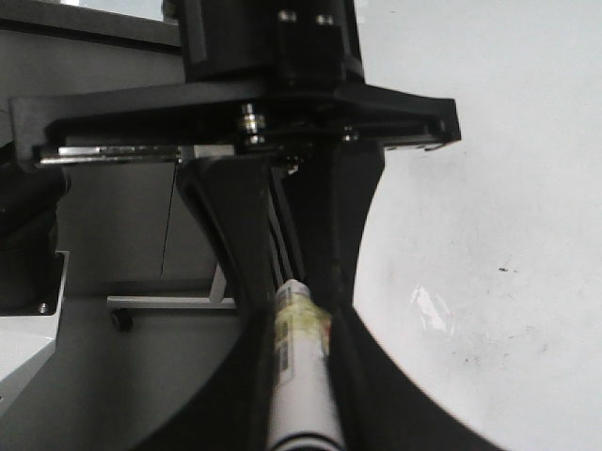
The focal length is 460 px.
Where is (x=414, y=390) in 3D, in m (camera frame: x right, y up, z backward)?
(0.018, -0.029, -0.077)

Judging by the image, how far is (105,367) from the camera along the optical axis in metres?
1.199

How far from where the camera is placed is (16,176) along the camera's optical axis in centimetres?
36.8

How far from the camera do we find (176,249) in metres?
1.215

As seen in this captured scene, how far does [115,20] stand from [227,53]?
74.3cm

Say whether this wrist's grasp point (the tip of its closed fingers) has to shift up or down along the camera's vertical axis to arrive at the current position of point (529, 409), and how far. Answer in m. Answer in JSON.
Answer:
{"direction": "down", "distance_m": 0.094}

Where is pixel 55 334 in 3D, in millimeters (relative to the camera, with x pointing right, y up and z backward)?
(-235, -112, -437)

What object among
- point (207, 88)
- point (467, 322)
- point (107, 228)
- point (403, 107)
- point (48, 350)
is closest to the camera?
point (207, 88)

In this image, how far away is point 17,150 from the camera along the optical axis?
0.403 ft

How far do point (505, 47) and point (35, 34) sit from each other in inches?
28.75

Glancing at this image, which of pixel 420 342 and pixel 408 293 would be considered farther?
pixel 408 293

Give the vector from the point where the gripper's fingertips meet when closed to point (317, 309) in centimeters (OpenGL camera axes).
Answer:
(0.3, 0.5, -1.3)

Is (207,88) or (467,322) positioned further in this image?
(467,322)

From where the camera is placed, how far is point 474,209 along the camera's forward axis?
16.20 inches

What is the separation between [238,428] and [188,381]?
1.264m

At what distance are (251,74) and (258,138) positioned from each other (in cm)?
1.9

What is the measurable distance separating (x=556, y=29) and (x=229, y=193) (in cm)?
47.9

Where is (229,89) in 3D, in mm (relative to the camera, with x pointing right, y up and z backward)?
(-22, 37, -136)

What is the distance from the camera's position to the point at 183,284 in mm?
1306

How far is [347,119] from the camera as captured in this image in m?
0.161

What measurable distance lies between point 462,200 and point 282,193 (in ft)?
0.991

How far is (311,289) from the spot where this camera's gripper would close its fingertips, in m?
0.034

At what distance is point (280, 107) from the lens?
0.146 meters

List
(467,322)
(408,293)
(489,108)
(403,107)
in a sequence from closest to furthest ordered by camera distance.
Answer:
(403,107)
(467,322)
(408,293)
(489,108)

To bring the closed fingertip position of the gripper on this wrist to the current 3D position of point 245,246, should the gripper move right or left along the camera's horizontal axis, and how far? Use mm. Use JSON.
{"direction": "left", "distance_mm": 20}

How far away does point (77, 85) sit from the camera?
0.855 metres

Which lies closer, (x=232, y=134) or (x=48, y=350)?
(x=232, y=134)
